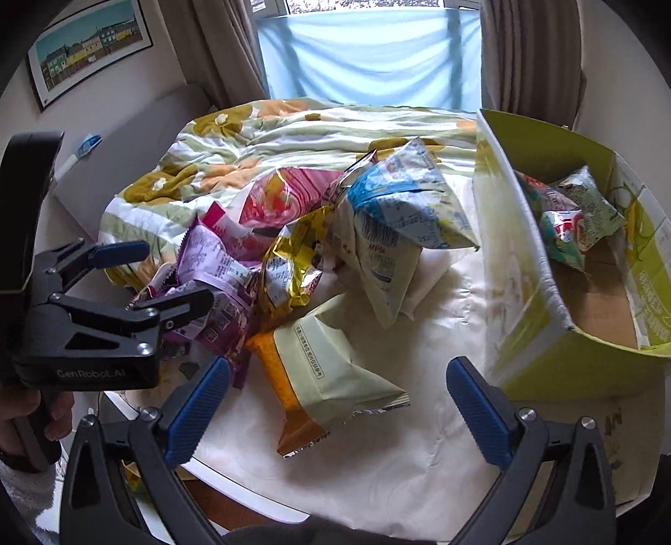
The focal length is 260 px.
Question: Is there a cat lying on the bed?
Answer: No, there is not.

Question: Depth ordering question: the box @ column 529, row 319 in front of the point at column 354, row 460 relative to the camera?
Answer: yes

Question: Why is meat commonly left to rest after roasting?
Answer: Resting allows the juices to redistribute, so that less liquid is lost when the meat is carved.

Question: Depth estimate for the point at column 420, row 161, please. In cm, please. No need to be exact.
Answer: ~17 centimeters

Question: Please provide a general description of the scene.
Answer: A pile of colourful, shiny packets rests on a pale surface, with an open container holding more packets to the right. Black gripper jaws with blue pads extend into the foreground, and a hand is visible at the left. A bed with patterned bedding, a framed picture and a curtained window can be seen behind.

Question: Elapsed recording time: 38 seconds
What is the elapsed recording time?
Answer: 38 seconds

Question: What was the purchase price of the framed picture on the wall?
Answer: The photo does not show what the framed picture cost.

